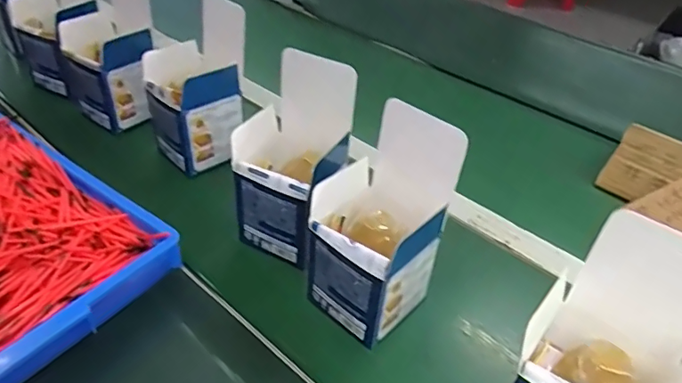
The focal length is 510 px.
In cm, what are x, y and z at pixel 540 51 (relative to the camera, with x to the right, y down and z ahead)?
(46.0, -32.3, 118.4)

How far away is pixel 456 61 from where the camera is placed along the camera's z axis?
48.21 inches

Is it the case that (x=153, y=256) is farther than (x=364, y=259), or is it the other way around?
(x=153, y=256)

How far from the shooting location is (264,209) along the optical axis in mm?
491

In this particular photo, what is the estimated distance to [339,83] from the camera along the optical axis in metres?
0.477

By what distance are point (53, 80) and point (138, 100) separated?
0.566ft

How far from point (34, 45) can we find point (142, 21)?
14.7cm

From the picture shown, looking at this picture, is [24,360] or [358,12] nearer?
[24,360]

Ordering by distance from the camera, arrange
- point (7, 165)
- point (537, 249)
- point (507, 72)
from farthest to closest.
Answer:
point (507, 72) > point (537, 249) > point (7, 165)

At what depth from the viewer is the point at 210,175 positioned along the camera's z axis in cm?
62.6

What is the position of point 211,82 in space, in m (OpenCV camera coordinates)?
(-0.143, -0.120, 0.568)

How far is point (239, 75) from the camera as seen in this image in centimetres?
59.3

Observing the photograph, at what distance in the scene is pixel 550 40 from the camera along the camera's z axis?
3.798 ft

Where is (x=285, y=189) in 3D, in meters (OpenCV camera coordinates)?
(-0.050, -0.002, 0.464)

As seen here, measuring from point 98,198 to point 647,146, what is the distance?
613 millimetres

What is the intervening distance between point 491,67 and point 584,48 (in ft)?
0.674

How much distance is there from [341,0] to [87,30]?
569mm

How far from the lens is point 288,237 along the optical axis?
0.494m

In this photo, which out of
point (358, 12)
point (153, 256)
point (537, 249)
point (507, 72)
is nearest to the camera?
point (153, 256)

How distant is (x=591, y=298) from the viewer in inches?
14.43

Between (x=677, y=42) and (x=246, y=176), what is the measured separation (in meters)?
2.344

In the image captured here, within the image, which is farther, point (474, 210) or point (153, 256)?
point (474, 210)

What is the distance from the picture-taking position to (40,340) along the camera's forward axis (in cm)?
37.7
